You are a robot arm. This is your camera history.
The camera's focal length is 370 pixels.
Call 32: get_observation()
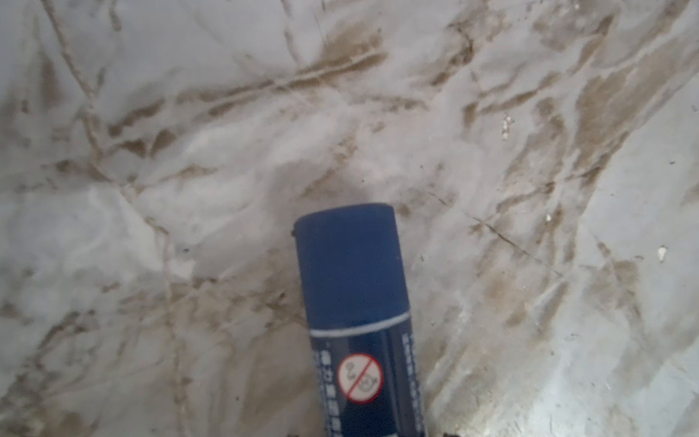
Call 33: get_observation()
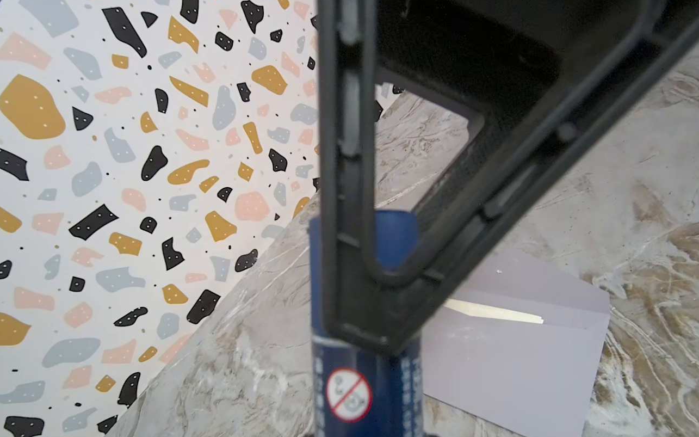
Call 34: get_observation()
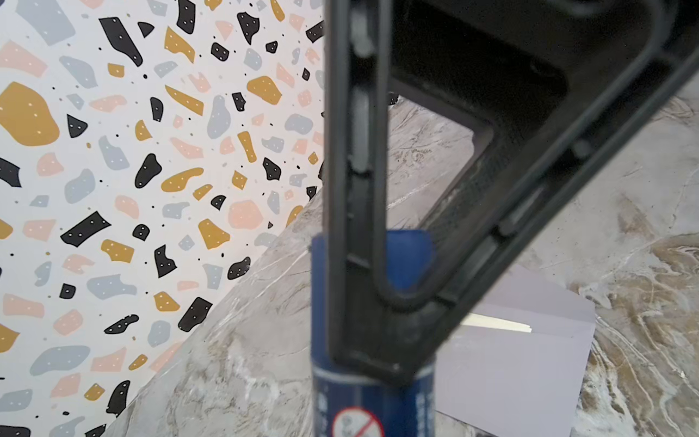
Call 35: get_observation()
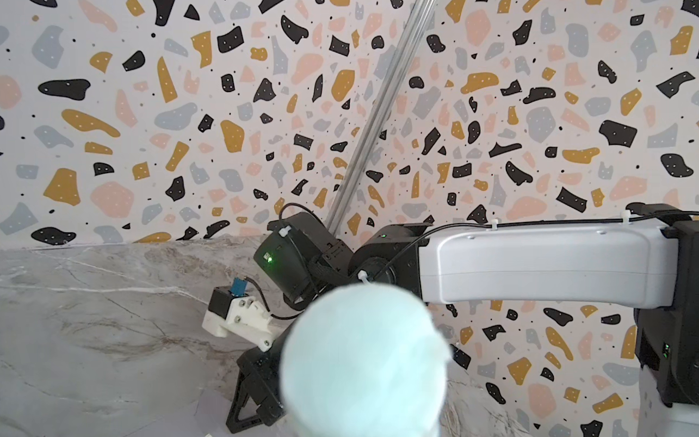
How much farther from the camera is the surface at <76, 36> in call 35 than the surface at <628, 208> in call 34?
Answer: 0.130 metres.
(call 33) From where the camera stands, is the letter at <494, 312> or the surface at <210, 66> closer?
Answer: The letter at <494, 312>.
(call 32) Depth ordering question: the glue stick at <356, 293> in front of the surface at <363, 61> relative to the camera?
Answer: Yes.
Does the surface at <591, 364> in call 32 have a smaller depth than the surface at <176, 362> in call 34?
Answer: Yes.
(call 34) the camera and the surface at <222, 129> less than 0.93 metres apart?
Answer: Yes.
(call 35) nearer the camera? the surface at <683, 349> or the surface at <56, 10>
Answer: The surface at <683, 349>.
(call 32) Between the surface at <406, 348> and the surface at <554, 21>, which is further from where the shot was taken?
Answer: The surface at <554, 21>.
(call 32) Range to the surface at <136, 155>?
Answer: Approx. 0.107 metres.
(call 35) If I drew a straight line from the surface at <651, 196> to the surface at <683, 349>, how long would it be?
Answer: Approx. 0.468 metres.
